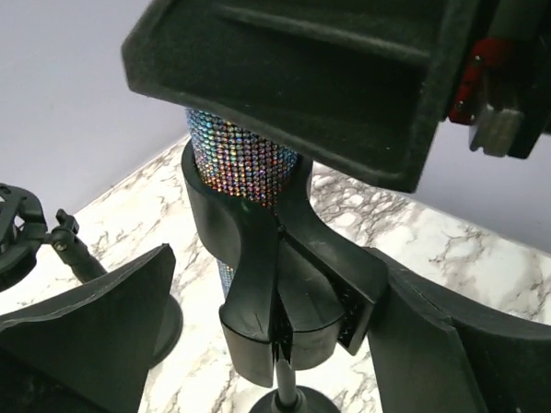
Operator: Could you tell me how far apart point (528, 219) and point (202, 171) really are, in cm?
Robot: 52.7
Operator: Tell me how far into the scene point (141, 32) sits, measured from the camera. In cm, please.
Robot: 8.9
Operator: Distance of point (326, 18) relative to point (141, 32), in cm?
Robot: 4.9
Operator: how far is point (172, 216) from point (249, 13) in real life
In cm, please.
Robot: 53.4
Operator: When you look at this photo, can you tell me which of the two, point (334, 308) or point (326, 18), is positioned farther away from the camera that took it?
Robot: point (334, 308)
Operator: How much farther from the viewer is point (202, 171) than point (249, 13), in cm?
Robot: 5.6
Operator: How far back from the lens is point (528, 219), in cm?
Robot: 49.3
